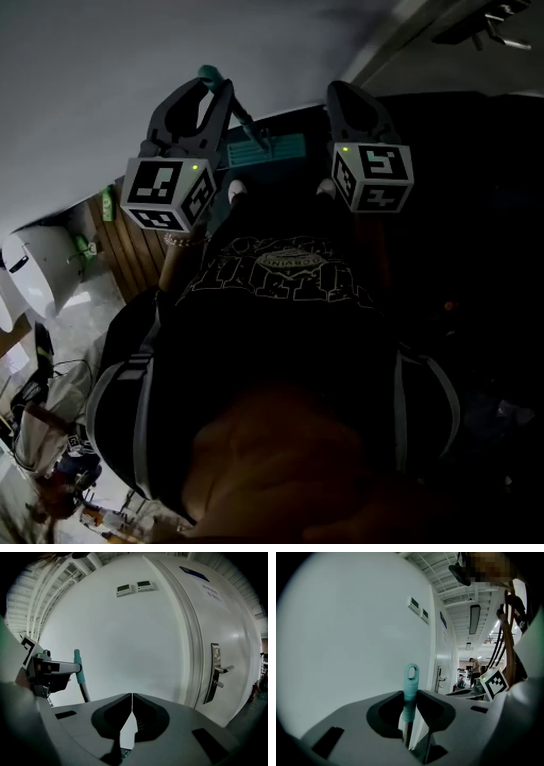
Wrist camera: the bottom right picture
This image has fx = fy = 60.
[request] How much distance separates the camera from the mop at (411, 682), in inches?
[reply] Approx. 3.6 in.
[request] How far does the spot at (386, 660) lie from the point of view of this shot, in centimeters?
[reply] Approx. 21.4 cm.
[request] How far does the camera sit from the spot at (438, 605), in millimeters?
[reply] Approx. 657 mm.
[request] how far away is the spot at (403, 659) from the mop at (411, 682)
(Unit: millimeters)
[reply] Approx. 187 mm.
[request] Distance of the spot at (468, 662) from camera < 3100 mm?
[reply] Nope.
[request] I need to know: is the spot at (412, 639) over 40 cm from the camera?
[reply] Nope.
